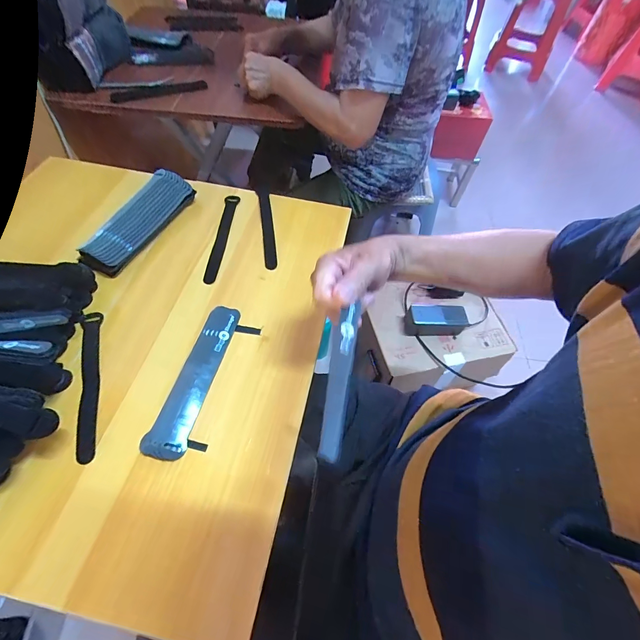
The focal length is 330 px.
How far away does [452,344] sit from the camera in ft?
2.516

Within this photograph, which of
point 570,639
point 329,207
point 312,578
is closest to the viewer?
point 570,639

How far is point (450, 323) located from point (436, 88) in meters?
0.486

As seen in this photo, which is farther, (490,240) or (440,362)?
(440,362)

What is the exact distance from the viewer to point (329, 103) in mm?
613

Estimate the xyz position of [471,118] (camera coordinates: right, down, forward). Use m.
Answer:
(0.489, -0.650, 1.068)

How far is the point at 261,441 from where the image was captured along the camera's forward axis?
0.392 metres

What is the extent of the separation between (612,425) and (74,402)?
493mm

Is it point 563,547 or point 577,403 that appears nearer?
point 563,547

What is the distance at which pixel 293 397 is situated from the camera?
1.380 ft

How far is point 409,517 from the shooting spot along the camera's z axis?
30.8 centimetres

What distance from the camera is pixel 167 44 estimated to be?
824mm

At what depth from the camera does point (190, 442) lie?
0.374 metres

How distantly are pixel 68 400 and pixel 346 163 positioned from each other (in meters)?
0.720

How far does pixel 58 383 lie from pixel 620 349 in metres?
0.535

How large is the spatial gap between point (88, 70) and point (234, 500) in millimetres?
871

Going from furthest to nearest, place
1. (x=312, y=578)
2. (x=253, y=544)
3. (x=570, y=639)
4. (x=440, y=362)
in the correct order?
(x=440, y=362), (x=312, y=578), (x=253, y=544), (x=570, y=639)

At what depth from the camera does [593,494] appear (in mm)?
183

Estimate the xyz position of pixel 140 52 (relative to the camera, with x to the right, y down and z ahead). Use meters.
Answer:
(-0.437, -0.651, 0.808)

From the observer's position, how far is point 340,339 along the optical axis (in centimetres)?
29.3

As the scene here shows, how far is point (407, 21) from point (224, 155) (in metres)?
1.155

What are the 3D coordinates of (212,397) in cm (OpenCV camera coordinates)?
(-13.1, 9.4, 40.3)
